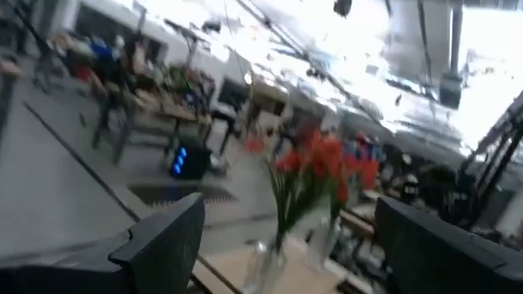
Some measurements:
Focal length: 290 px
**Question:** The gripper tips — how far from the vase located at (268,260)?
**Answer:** About 39.6 cm

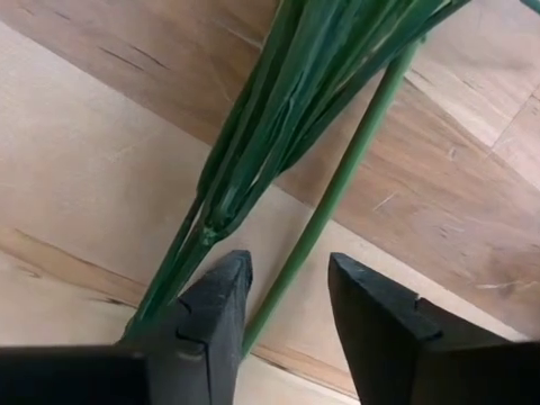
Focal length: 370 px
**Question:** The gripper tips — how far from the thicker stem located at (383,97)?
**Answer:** About 5.3 cm

